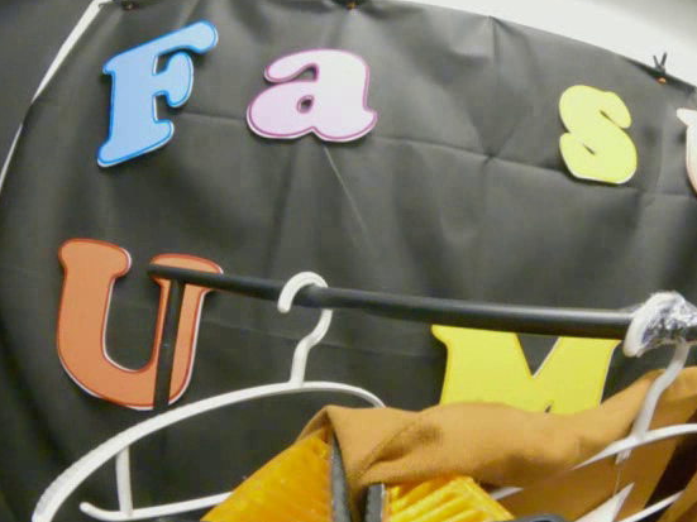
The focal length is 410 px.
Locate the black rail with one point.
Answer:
[438, 303]

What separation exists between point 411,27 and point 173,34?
0.460 metres

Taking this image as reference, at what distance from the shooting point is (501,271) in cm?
56.7

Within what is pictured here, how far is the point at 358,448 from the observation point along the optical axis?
111 millimetres

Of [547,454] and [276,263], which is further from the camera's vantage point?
[276,263]

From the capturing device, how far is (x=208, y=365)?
54.4 centimetres

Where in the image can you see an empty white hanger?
[185, 413]

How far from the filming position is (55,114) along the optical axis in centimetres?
56.5

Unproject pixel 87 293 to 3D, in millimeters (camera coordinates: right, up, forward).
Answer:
(-413, -63, 546)

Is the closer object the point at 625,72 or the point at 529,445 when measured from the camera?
the point at 529,445

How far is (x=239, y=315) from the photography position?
1.824 feet

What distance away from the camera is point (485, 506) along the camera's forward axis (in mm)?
84

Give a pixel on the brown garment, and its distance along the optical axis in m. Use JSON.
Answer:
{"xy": [512, 446], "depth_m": 0.119}

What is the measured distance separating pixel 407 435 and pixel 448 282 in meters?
0.466

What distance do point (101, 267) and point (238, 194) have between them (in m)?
0.258

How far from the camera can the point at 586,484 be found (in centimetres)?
14.2

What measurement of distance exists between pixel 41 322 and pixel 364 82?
0.718 meters

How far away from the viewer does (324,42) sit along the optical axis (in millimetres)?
634

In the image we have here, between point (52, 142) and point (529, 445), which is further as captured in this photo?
point (52, 142)

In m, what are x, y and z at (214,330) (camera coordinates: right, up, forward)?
(-0.193, -0.114, 0.552)
